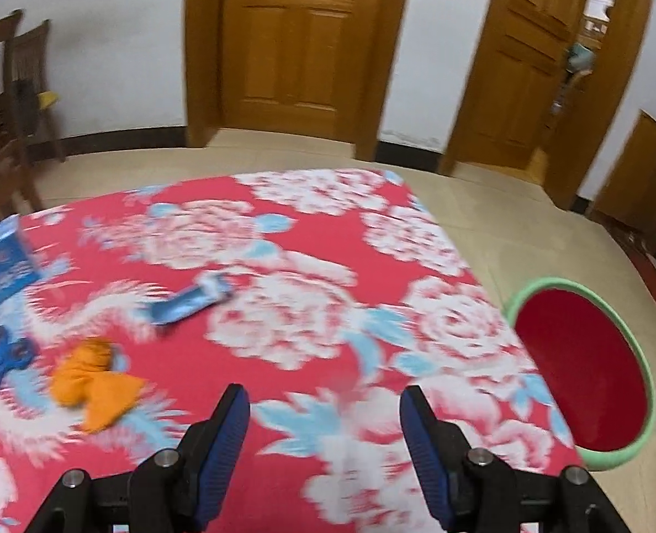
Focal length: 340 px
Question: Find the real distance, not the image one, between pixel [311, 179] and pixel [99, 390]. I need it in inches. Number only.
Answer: 13.1

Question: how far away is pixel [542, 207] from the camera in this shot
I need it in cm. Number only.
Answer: 172.4

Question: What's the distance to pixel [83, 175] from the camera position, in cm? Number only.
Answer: 142.7

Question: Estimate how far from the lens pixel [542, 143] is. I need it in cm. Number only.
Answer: 238.7

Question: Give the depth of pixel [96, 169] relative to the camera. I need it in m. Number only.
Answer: 1.470

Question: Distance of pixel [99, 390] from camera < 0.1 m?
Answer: No

